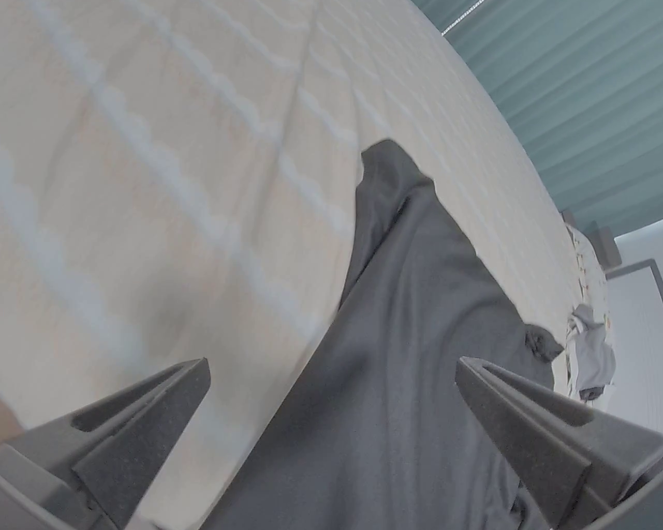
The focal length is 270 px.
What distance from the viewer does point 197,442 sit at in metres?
0.114

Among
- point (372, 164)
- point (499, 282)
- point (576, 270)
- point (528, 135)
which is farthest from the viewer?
point (528, 135)

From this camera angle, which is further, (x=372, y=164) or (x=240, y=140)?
(x=372, y=164)

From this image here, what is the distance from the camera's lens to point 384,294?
0.192 meters

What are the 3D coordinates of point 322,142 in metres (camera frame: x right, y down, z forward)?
(-0.008, -0.100, 0.206)

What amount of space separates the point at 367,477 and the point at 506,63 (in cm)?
169.9

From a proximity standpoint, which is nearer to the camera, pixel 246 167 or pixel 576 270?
pixel 246 167

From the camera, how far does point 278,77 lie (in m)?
0.194

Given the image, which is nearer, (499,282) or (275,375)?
(275,375)

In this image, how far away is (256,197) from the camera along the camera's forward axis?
159mm

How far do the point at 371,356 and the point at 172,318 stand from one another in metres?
0.120

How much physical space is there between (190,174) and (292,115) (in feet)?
0.331

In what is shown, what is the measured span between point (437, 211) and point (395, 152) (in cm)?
8.3

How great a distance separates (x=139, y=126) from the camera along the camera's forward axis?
124 mm

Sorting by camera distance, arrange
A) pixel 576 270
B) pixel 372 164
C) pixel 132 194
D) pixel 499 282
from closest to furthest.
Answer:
1. pixel 132 194
2. pixel 372 164
3. pixel 499 282
4. pixel 576 270

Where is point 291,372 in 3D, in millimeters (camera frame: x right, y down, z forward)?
(-23, 62, 150)

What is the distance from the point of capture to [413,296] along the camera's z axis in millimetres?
217

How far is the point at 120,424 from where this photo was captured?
4.9 centimetres

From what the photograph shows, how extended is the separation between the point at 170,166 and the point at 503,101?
168.3 cm

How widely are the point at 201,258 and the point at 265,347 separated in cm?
5.9

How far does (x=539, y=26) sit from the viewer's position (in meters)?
0.784

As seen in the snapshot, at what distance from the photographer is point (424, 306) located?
22.3 centimetres

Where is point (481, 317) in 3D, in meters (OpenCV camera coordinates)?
(0.171, 0.064, 0.285)
